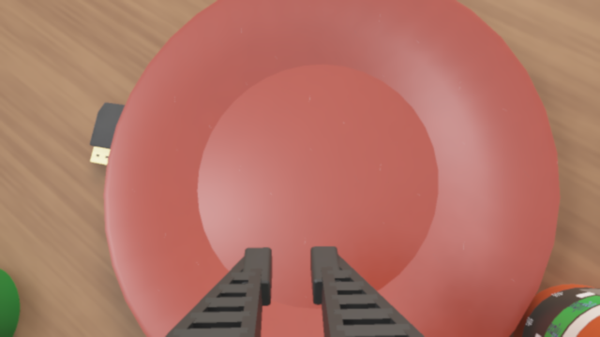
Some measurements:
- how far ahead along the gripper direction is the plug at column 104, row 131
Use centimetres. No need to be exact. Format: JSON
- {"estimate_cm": 12}
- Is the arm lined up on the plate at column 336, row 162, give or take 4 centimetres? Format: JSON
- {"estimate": true}
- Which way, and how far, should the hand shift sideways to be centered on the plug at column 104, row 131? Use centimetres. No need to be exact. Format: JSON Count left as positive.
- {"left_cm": 10}
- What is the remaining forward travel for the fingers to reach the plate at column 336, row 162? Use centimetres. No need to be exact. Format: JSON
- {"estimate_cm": 9}
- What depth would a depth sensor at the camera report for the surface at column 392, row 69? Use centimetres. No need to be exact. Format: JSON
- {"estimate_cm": 21}
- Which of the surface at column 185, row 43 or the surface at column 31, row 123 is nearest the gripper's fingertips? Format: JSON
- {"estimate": "surface at column 185, row 43"}
